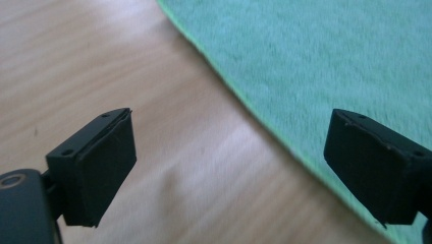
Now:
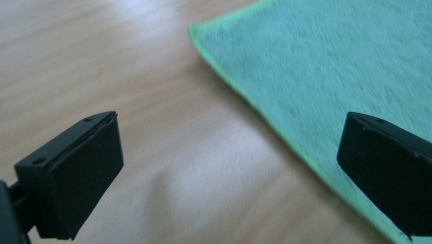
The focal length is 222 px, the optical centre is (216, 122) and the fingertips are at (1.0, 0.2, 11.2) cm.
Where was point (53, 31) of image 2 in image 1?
[43, 12]
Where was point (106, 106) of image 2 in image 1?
[95, 72]
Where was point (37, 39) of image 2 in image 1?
[28, 19]
